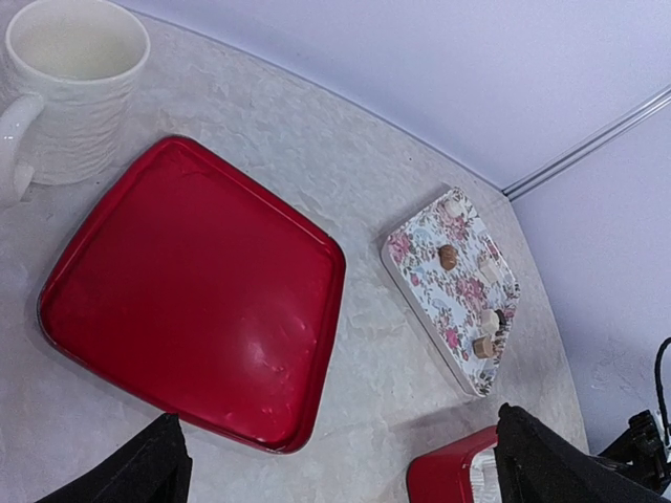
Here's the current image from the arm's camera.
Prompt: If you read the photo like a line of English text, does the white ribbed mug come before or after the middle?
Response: before

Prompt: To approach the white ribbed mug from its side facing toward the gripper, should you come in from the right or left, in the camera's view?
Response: right

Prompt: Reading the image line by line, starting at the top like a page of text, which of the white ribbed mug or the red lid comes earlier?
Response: the white ribbed mug

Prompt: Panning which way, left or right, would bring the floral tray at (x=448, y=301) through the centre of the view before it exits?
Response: right

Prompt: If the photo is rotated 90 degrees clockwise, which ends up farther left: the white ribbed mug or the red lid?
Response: the red lid

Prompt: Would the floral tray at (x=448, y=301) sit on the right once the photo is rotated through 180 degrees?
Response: no

